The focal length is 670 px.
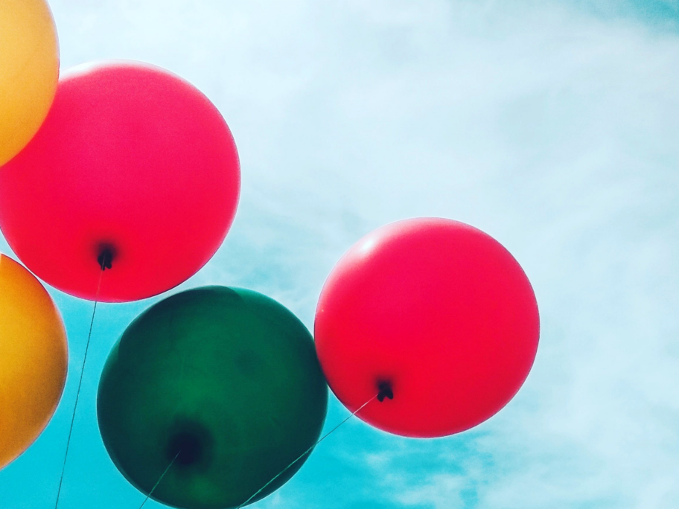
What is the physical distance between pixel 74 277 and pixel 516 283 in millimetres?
2146

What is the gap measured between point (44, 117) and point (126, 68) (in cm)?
51

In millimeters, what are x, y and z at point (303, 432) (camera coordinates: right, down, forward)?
(-175, 870, 3279)

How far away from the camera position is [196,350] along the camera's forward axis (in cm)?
315

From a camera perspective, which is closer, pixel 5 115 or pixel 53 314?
pixel 5 115

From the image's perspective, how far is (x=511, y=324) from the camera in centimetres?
318

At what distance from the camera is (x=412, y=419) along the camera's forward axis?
3304 mm

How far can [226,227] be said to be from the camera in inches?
138

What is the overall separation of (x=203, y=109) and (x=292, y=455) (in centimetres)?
174

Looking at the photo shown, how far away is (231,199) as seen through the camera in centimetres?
344

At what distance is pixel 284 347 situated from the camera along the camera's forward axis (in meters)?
3.32

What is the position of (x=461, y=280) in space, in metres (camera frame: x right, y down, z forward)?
(0.57, 0.12, 3.10)

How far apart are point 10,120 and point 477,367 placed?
2.27 m

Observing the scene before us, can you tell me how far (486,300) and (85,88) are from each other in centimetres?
210

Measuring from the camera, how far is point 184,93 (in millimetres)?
3291

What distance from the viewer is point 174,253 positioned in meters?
3.24

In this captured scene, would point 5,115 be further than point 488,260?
No

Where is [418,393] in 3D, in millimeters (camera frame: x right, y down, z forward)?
(368, 649, 3124)

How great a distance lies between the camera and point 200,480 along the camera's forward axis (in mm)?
3141

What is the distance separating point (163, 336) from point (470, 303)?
1.47 metres
